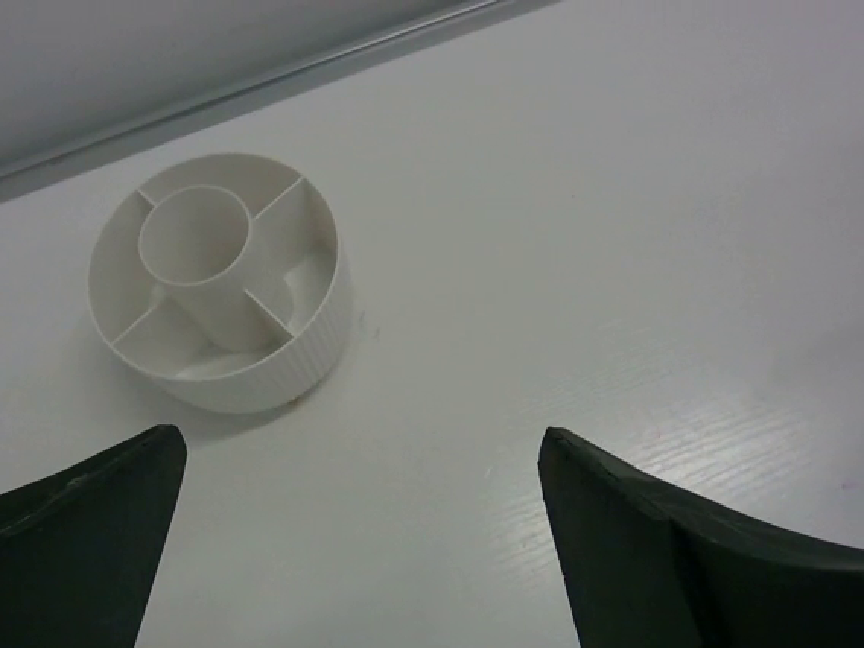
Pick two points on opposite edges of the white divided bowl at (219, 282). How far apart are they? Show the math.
Actual size ≈ 15.7 cm
Edges: (193, 161), (243, 411)
Size in pixels = √((243 - 193)² + (411 - 161)²) = 255 px
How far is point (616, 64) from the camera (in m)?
0.477
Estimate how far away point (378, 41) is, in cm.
52.9
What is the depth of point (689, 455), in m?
0.359
